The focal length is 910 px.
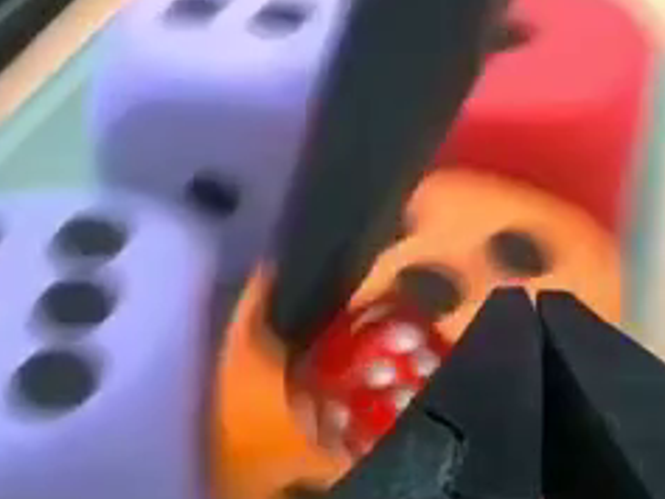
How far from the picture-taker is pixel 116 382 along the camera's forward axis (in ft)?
0.590

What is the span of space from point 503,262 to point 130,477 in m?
0.084

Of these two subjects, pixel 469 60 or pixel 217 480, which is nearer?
pixel 469 60

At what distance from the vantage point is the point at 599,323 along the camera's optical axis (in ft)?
0.308

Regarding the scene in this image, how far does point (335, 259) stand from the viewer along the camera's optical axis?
0.300 ft

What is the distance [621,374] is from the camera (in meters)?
0.081

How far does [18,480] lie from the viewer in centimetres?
17.2

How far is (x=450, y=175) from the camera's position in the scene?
0.708 ft

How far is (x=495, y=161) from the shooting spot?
0.214 m

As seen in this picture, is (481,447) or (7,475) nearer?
(481,447)

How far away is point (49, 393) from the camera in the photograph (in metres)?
0.179

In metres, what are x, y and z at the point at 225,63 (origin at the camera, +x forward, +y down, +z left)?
(0.250, -0.051, 0.028)

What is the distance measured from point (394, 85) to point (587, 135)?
5.32 inches

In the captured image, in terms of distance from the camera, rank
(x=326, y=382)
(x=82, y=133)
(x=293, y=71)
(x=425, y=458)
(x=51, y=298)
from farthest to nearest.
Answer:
(x=82, y=133), (x=293, y=71), (x=51, y=298), (x=326, y=382), (x=425, y=458)

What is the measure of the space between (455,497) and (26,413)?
0.430 feet

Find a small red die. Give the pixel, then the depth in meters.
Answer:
(371, 371), 0.165 meters

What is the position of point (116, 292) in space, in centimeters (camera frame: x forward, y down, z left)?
(19.4, 0.8, 4.3)
